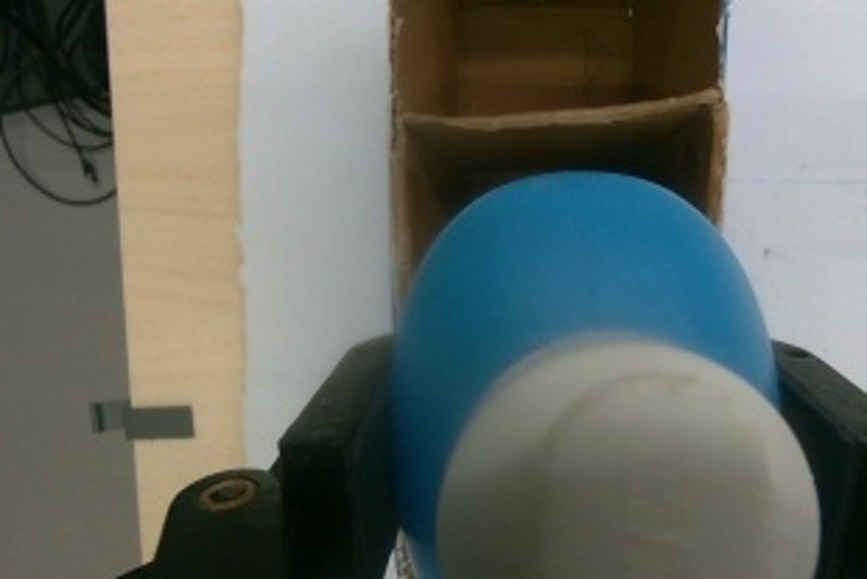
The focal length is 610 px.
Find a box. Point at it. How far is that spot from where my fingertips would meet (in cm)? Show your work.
Where the fingertips would meet: pixel (566, 376), depth ≈ 11.4 cm
Box: pixel (566, 85), depth ≈ 33.1 cm
Forward = object depth - fingertip depth = 33.1 - 11.4 = 21.7 cm
Right of the fingertips ≈ 1.8 cm
Down from the fingertips ≈ -14.5 cm
Straight-line distance = √(forward² + right² + down²) = √(21.7² + 1.8² + (-14.5)²) = 26.2 cm
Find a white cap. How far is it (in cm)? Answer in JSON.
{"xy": [627, 524], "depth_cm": 5.8}
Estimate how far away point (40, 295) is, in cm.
105.2
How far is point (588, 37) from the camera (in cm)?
32.9
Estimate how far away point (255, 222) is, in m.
0.359
